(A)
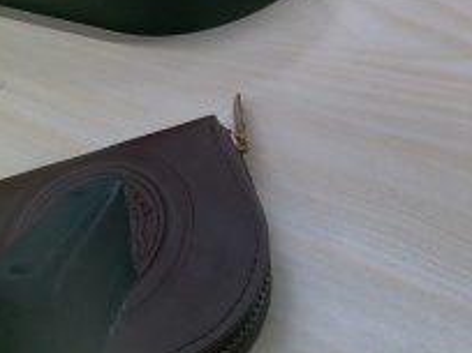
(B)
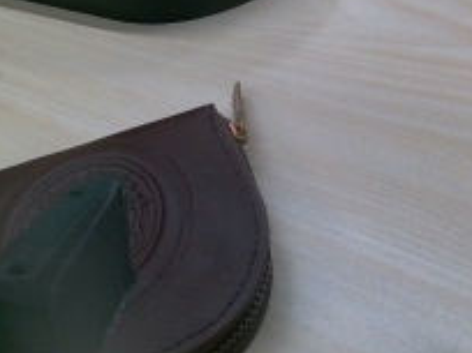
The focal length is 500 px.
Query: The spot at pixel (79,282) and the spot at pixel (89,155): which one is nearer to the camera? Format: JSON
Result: {"result": "spot at pixel (79,282)"}
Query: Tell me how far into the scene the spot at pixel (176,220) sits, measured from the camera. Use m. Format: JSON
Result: {"result_m": 0.150}
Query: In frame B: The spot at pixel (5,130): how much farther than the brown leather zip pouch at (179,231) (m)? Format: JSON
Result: {"result_m": 0.080}
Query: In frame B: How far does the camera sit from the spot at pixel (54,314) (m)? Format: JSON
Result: {"result_m": 0.067}
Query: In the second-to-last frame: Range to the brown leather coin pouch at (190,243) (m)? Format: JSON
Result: {"result_m": 0.150}
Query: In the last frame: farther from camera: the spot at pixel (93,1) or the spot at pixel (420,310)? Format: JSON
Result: {"result": "spot at pixel (93,1)"}
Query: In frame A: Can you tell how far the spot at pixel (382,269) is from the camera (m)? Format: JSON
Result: {"result_m": 0.157}
